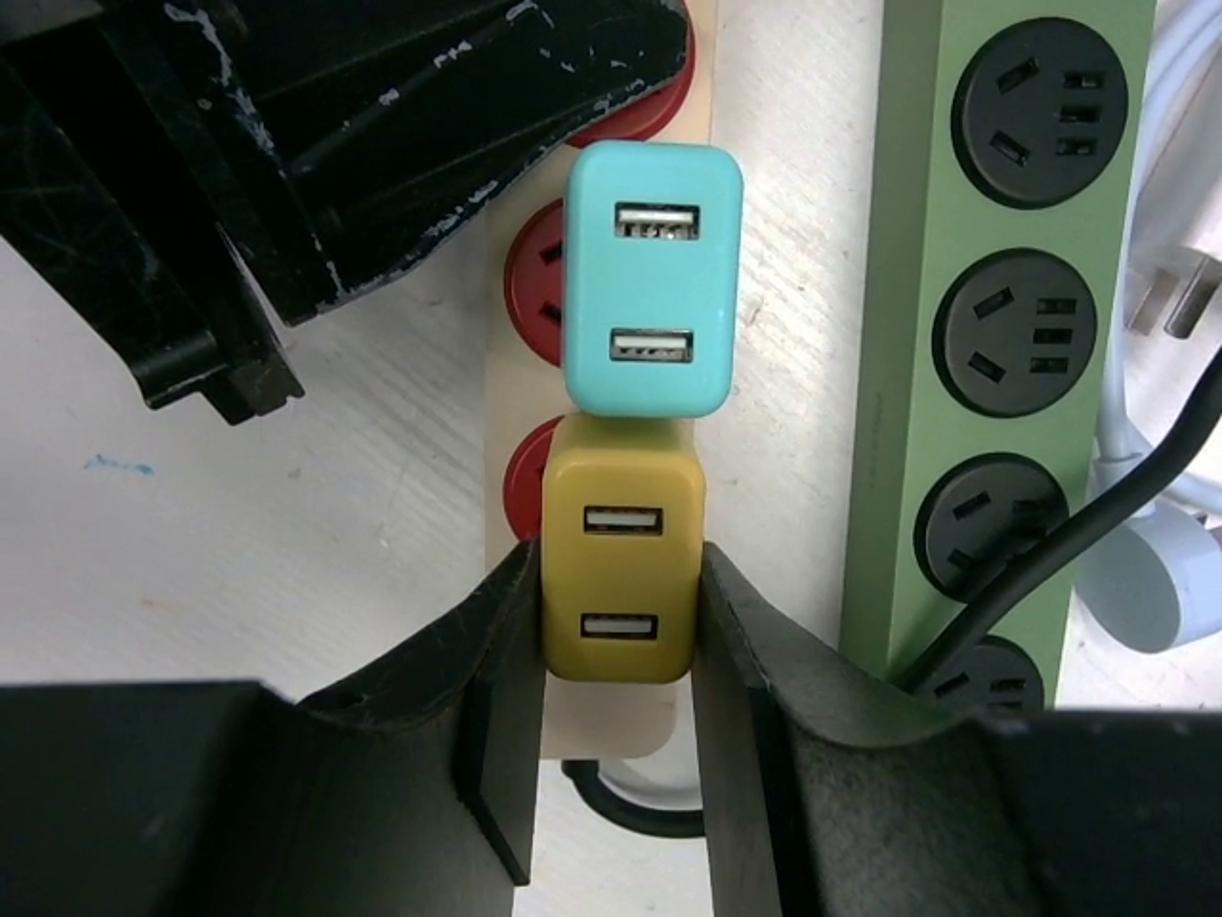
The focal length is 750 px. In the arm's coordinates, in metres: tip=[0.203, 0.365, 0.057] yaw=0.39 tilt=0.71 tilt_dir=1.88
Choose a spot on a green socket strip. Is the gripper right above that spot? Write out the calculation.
Green socket strip: at (1007, 100)
Where the gripper would land: (608, 508)
Offset right in the picture ≈ 0.081 m
Offset up in the picture ≈ 0.091 m
Picture right, in the arm's axes = (cos(yaw), sin(yaw)) = (cos(0.39), sin(0.39)) = (0.925, 0.380)
Picture up, in the arm's axes = (-sin(yaw), cos(yaw)) = (-0.380, 0.925)
Move = offset right × picture right + offset up × picture up = 0.081 × (0.925, 0.380) + 0.091 × (-0.380, 0.925) = (0.040, 0.115) m
New position = tip + move = (0.203, 0.365) + (0.040, 0.115) = (0.243, 0.480) m
Length of the move = √(0.040² + 0.115²) = 0.122 m
Lined up (within 0.02 m)? 0.122 ≥ 0.02, so no
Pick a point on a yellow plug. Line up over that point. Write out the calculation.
Yellow plug: at (621, 478)
Where the gripper would land: (608, 508)
Offset right in the picture ≈ -0.001 m
Offset up in the picture ≈ 0.021 m
Picture right, in the arm's axes = (cos(yaw), sin(yaw)) = (cos(0.39), sin(0.39)) = (0.925, 0.380)
Picture up, in the arm's axes = (-sin(yaw), cos(yaw)) = (-0.380, 0.925)
Move = offset right × picture right + offset up × picture up = -0.001 × (0.925, 0.380) + 0.021 × (-0.380, 0.925) = (-0.009, 0.019) m
New position = tip + move = (0.203, 0.365) + (-0.009, 0.019) = (0.194, 0.384) m
Length of the move = √((-0.009)² + 0.019²) = 0.021 m
Lined up to begin with (within 0.02 m)? 0.021 ≥ 0.02, so no
